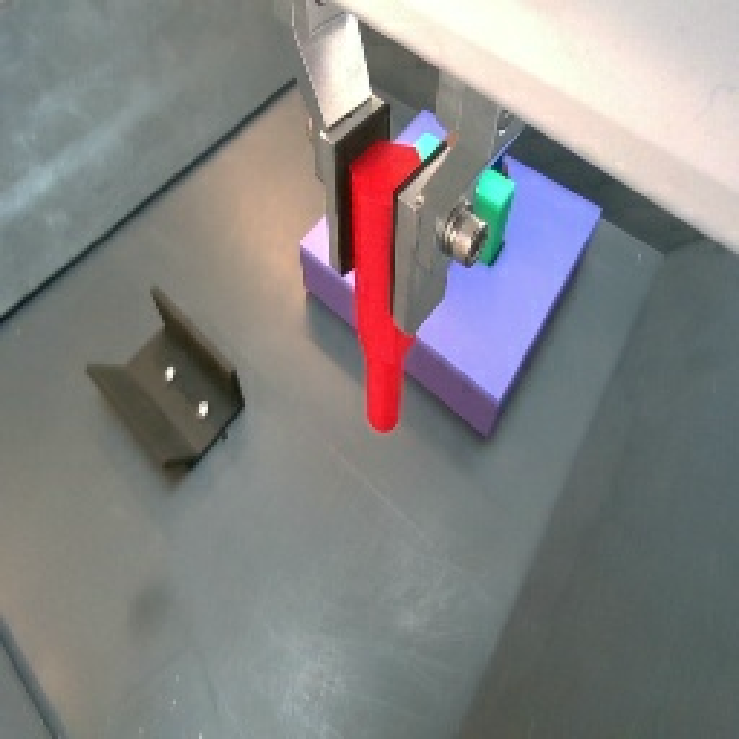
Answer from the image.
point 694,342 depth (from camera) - 404 mm
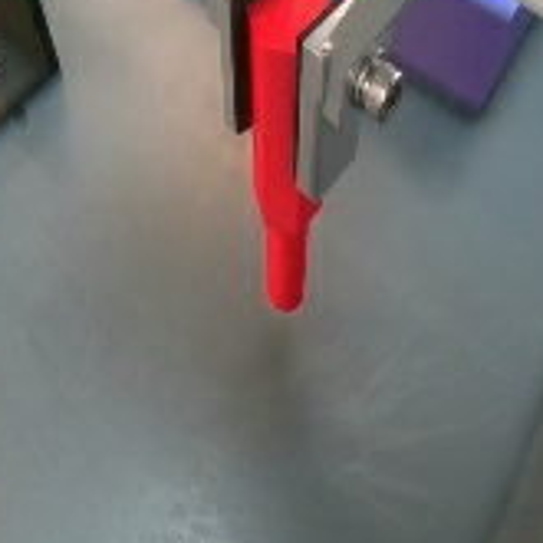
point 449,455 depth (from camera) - 203 mm
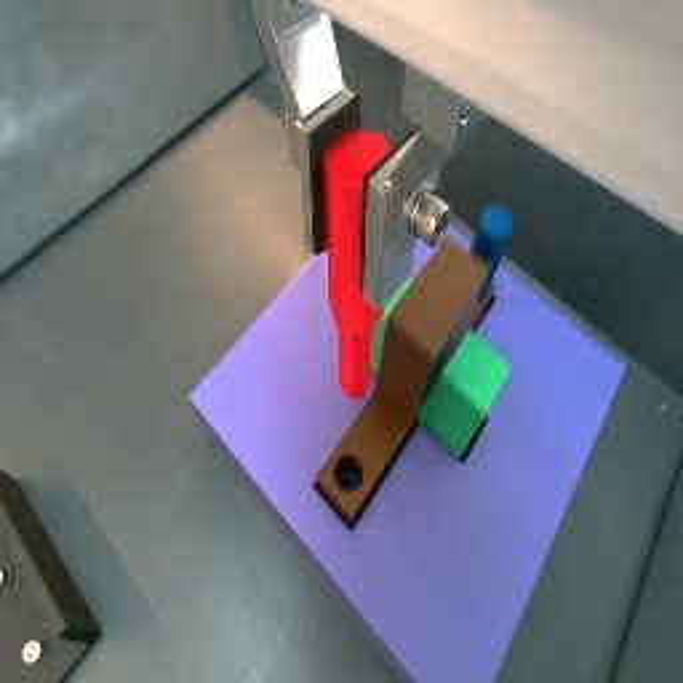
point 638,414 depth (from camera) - 356 mm
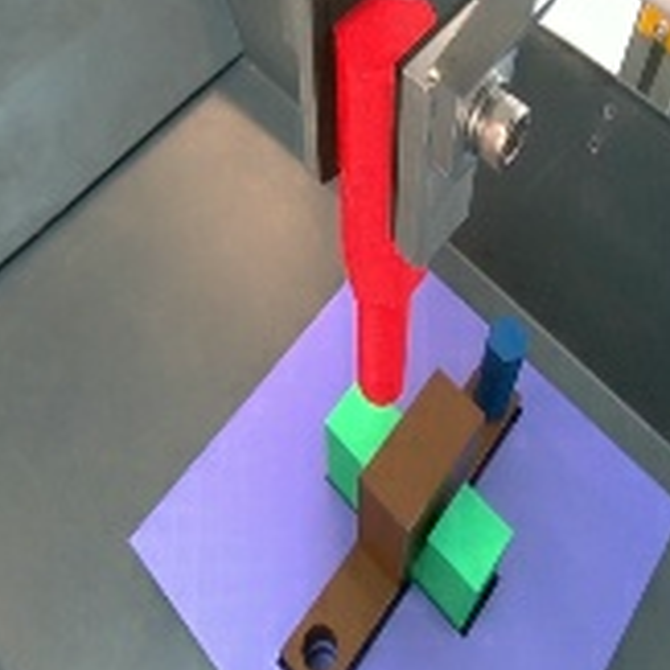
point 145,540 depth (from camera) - 369 mm
